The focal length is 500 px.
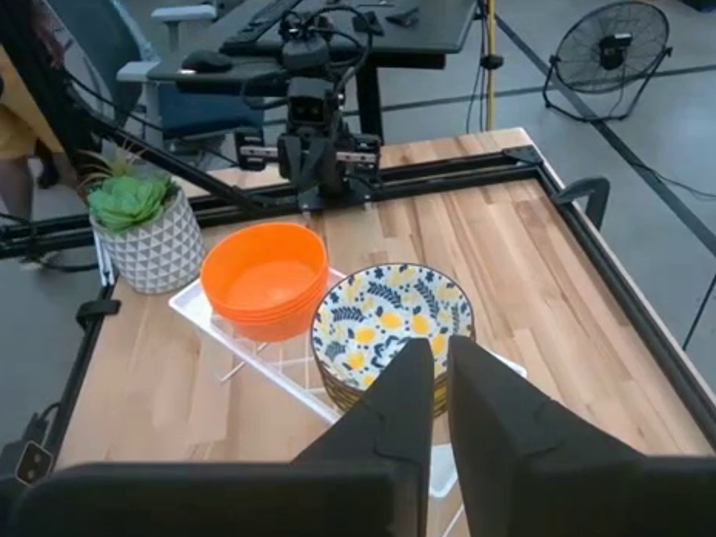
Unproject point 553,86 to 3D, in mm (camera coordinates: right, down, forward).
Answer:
(1201, -1112, 2980)

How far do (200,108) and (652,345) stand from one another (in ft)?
5.306

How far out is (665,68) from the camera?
306.0 cm

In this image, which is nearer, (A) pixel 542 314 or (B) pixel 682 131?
(A) pixel 542 314

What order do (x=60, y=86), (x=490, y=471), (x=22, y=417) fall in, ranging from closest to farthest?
(x=490, y=471), (x=60, y=86), (x=22, y=417)

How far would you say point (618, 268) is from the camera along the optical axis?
68.8 cm

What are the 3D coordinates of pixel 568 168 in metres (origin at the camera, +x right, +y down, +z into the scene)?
(1.040, -0.492, 2.389)

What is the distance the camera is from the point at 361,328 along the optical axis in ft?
1.394

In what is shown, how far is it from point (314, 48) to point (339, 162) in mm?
145

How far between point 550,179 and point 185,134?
1.332 metres

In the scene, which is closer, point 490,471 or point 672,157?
point 490,471

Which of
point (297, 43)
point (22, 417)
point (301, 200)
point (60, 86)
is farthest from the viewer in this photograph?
point (22, 417)

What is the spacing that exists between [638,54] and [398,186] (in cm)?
238.3

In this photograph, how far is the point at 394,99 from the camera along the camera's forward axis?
299.5 cm

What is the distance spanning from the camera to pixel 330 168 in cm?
64.6

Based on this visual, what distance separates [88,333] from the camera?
2.412ft

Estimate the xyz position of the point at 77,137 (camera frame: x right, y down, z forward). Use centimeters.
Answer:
(-40.0, -18.8, 74.3)

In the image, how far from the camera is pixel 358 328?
0.424 metres

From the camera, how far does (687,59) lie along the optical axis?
123.10 inches

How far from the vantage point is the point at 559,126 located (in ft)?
8.808

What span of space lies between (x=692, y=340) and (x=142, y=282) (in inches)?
66.69

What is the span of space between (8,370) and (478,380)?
216.6cm

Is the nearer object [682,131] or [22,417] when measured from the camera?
[22,417]
